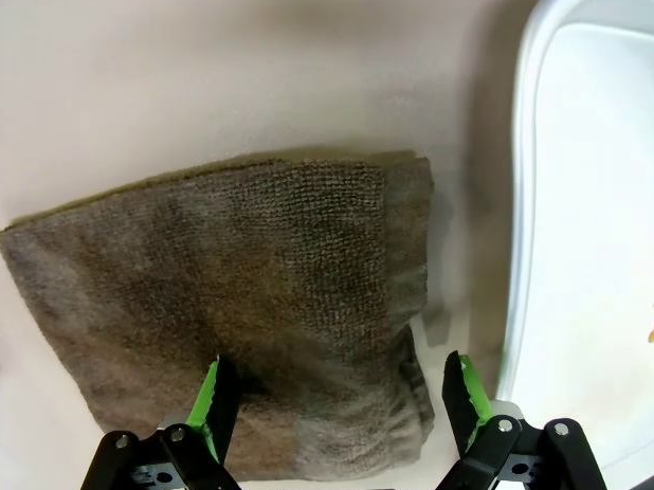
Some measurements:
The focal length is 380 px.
The actual distance between the folded dark-brown terry cloth at x=253, y=296 and pixel x=167, y=179 is close to 49 millimeters.
Checking the folded dark-brown terry cloth at x=253, y=296 against pixel x=250, y=46, the farther from the camera turns out to be the folded dark-brown terry cloth at x=253, y=296.
Going straight from pixel x=282, y=470 to pixel x=295, y=5 covers 202 millimeters.
The distance between the camera and pixel x=282, y=470 comes out to 174 millimeters.
Measured from the camera, pixel x=484, y=189 is 129 millimeters away.
